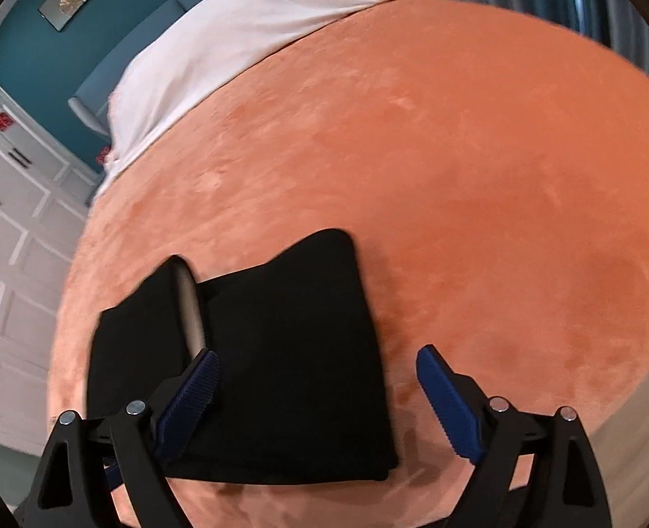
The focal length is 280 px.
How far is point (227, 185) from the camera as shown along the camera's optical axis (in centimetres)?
38.2

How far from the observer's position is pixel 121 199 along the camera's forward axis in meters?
0.701

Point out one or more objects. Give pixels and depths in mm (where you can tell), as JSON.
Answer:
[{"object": "white sheet", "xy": [211, 60], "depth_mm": 747}, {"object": "white panelled wardrobe", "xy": [4, 231]}, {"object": "orange blanket", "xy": [452, 159], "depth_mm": 223}, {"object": "pants", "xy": [282, 362]}]

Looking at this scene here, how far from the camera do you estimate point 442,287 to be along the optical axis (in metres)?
0.174

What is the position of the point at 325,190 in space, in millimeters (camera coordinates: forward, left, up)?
(279, -1, 76)

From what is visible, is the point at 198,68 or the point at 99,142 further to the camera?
the point at 99,142

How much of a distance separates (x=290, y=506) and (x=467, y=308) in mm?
187

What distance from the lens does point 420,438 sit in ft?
0.436

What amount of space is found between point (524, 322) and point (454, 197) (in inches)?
4.46

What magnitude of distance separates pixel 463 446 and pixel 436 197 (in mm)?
192

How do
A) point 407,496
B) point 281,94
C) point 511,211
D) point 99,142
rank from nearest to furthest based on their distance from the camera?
1. point 407,496
2. point 511,211
3. point 281,94
4. point 99,142

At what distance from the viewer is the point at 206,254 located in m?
0.324

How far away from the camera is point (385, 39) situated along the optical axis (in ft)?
1.482

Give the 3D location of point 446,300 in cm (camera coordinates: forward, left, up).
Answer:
(16.8, -8.0, -2.3)

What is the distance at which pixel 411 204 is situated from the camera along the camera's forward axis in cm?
22.0

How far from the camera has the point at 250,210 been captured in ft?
1.065

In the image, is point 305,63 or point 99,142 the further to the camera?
point 99,142

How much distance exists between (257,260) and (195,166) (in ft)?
1.121
